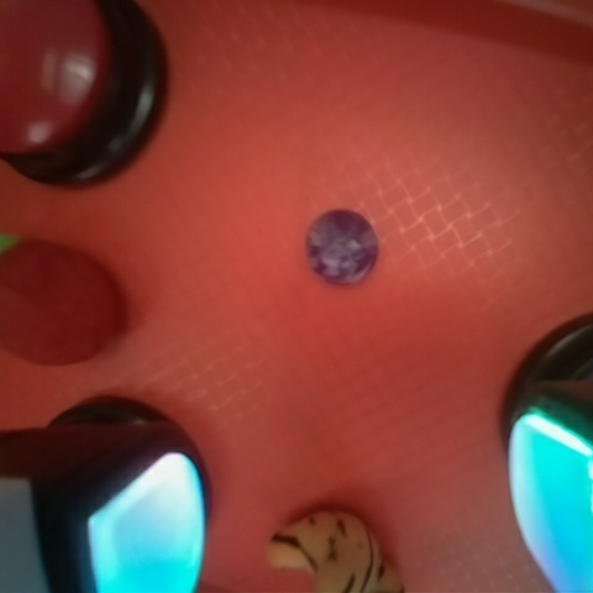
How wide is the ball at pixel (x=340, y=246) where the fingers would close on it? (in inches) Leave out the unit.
1.0
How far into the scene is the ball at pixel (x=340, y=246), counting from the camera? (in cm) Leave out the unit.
13.5
